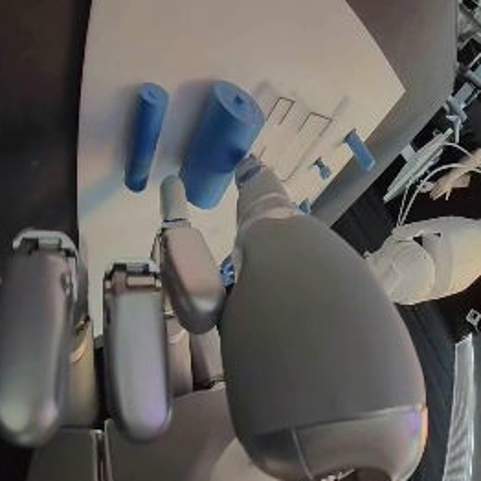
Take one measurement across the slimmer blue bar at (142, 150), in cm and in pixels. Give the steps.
Physical size ≈ 4.9 cm
Endpoints: (135, 191), (155, 85)
Apparent size = √((155 − 135)² + (191 − 85)²) = 108 px
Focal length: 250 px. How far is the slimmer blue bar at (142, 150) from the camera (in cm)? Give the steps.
Distance from the camera = focal length × physical size ÷ apparent size = 250 × 4.9 ÷ 108 = 11.3 cm
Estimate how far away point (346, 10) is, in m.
0.13
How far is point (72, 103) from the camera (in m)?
0.09
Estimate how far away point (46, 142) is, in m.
0.10
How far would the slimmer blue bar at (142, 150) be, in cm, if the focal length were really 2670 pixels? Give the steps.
Distance from the camera = focal length × physical size ÷ apparent size = 2670 × 4.9 ÷ 108 = 121.1 cm
